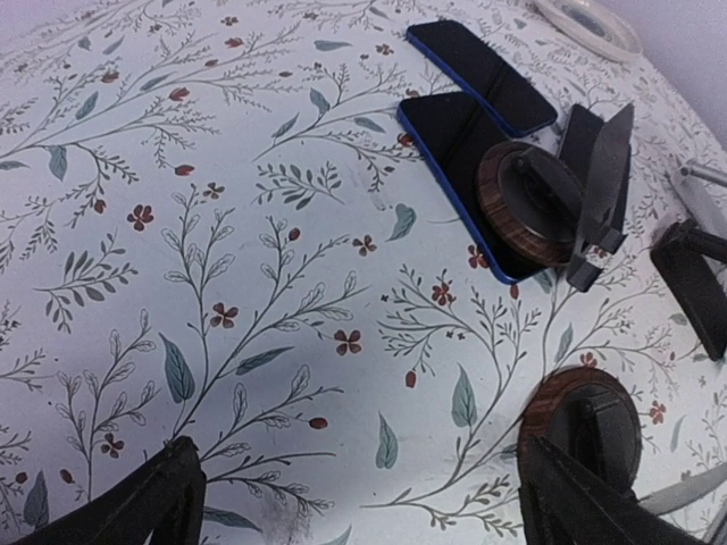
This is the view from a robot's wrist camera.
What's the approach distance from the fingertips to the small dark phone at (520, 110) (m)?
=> The axial distance from the jaws to the small dark phone at (520, 110) is 0.243 m.
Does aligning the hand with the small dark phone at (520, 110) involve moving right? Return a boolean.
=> True
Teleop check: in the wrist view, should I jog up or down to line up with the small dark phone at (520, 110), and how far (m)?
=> In the end effector frame, the vertical misalignment between the approach axis and the small dark phone at (520, 110) is 0.082 m up.
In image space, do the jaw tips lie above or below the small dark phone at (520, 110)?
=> In the image, the jaw tips are below the small dark phone at (520, 110).
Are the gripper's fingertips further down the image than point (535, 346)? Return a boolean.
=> True.
